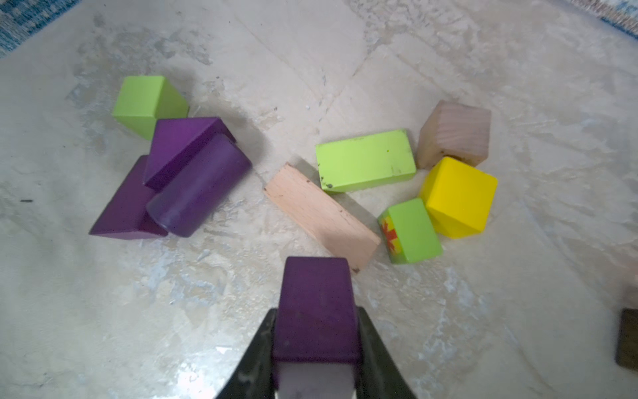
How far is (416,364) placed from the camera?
12.5cm

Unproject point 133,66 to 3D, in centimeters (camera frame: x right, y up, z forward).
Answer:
(-15.8, 10.6, 19.4)

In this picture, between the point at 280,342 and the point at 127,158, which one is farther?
the point at 127,158

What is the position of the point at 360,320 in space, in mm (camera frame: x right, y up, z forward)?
(17, -43, 85)

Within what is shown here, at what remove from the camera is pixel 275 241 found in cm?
14.7

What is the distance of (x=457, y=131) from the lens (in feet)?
0.420

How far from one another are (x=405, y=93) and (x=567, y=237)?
0.135 m

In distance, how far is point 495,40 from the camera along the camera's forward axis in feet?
0.592

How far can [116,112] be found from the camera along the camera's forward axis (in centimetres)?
14.6

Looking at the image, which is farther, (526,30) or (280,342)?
(526,30)

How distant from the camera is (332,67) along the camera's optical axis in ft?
0.597

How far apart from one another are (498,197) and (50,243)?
0.306 metres

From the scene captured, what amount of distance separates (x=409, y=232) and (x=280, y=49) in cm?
17.1

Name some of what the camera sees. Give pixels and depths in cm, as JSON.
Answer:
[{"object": "green cube", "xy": [148, 104], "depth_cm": 14.5}, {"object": "purple brick", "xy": [316, 293], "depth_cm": 9.0}, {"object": "beige plank", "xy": [321, 218], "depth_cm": 13.5}]

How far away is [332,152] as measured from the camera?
0.145 meters

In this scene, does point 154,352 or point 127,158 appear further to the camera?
point 127,158

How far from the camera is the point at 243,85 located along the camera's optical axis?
18.2cm

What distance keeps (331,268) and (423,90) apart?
5.83 inches
